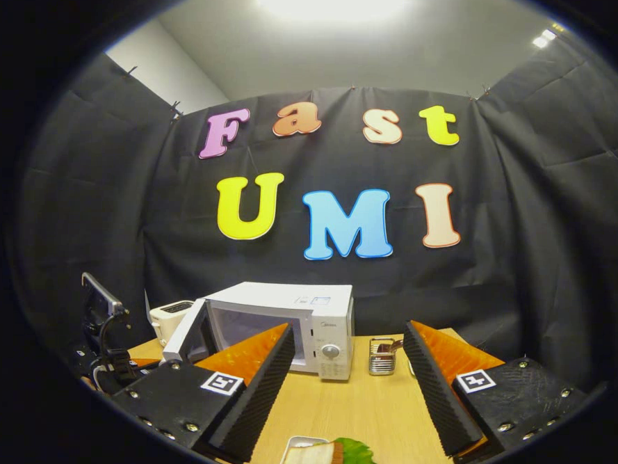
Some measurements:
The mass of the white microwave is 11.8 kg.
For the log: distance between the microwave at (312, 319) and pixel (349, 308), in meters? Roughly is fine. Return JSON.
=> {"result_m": 0.13}
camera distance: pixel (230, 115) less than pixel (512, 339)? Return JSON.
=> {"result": false}
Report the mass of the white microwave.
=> The white microwave has a mass of 11.8 kg.
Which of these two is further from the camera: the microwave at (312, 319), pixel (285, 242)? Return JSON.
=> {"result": "pixel (285, 242)"}
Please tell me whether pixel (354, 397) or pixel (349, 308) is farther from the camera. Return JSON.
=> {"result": "pixel (349, 308)"}
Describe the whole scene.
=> A wide fisheye view shows a light wooden table with a white appliance on it, a small metal item, and some food at the near edge. Behind the table, black cloth is hung with colourful letters spelling "Fast UMI". Two black and orange gripper fingers with square printed markers reach in from the sides.
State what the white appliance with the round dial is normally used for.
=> Heating up food
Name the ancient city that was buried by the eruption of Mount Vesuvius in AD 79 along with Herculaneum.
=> Pompeii
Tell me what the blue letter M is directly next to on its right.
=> The blue letter M is next to a pale pink letter I.
